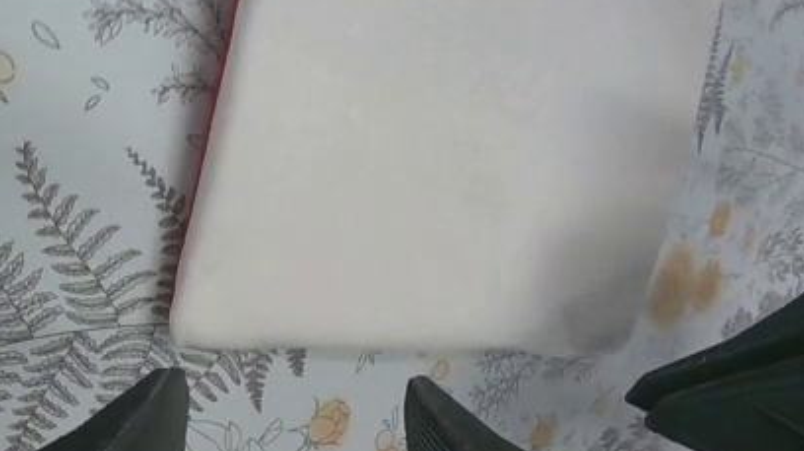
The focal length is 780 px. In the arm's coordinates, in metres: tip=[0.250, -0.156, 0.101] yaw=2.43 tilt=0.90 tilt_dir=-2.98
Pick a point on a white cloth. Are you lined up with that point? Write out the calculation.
White cloth: at (450, 148)
Going straight down, the gripper lands at: (97, 307)
Gap right in the image: about 0.124 m
Gap up in the image: about 0.042 m
Image right, in the arm's axes = (cos(yaw), sin(yaw)) = (cos(2.43), sin(2.43)) = (-0.757, 0.653)
Image up, in the arm's axes = (-sin(yaw), cos(yaw)) = (-0.653, -0.757)
Move = gap right * image right + gap up * image up = 0.124 * (-0.757, 0.653) + 0.042 * (-0.653, -0.757) = (-0.121, 0.049) m
Goal = tip + move = (0.250, -0.156) + (-0.121, 0.049) = (0.129, -0.107) m
Distance to move = sqrt((-0.121)^2 + 0.049^2) = 0.131 m
Lined up (within 0.02 m)? 0.131 >= 0.02, so no
